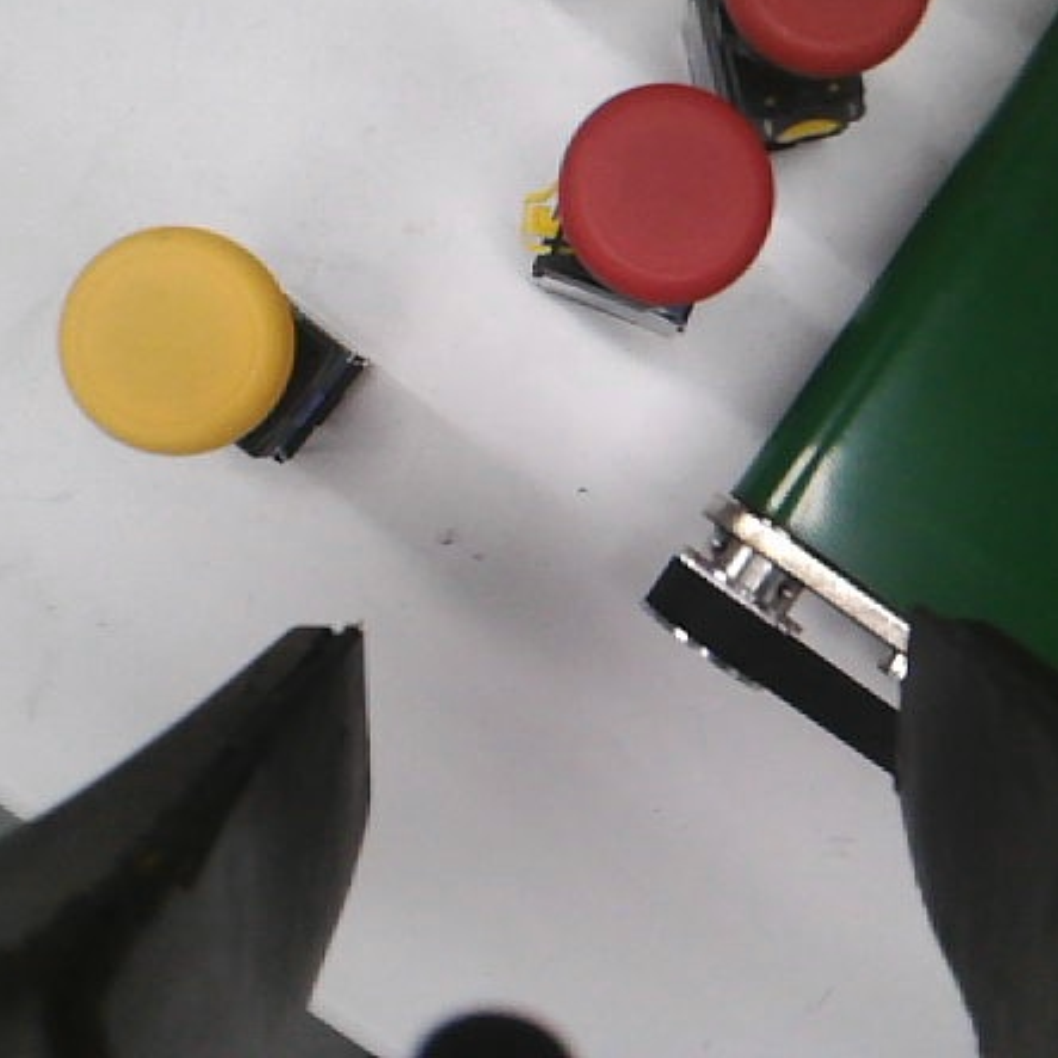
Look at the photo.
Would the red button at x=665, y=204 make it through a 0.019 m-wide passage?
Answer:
no
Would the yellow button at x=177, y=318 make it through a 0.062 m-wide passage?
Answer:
yes
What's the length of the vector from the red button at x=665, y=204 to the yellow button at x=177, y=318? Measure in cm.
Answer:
Close to 8 cm.
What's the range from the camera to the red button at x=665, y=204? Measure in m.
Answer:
It's roughly 0.20 m from the lens.
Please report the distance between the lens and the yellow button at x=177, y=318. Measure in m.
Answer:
The camera is 0.20 m from the yellow button at x=177, y=318.
